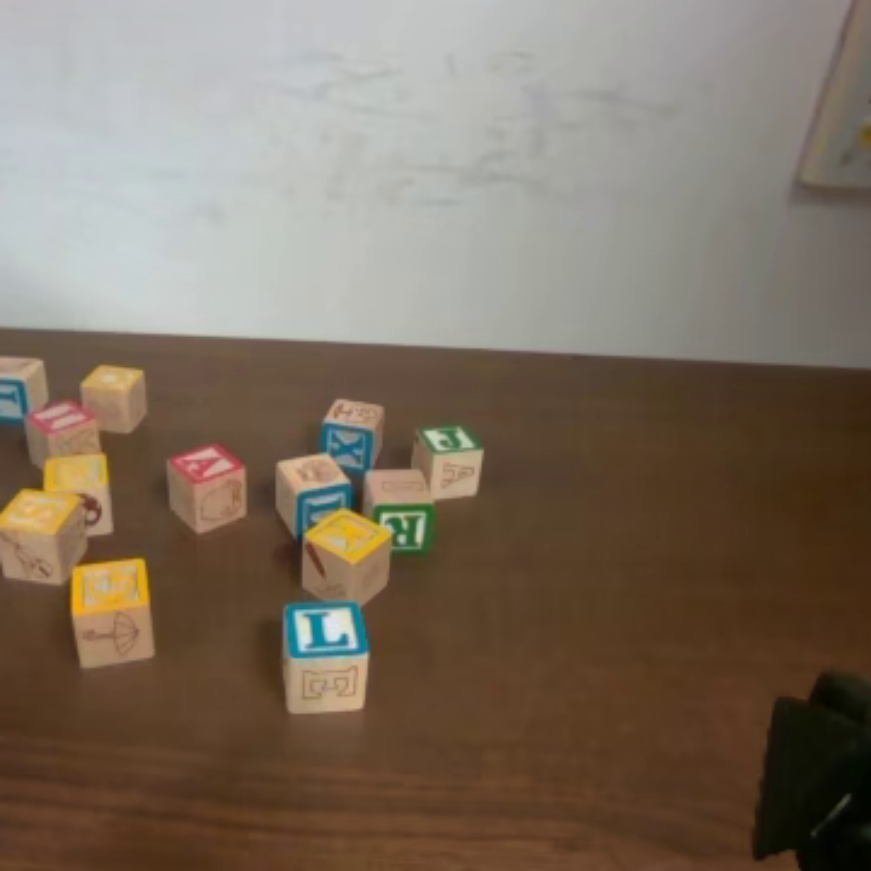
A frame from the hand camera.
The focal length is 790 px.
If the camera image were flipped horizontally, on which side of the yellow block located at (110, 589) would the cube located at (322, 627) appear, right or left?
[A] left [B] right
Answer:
[A] left
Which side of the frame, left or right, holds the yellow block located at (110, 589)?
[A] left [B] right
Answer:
[A] left
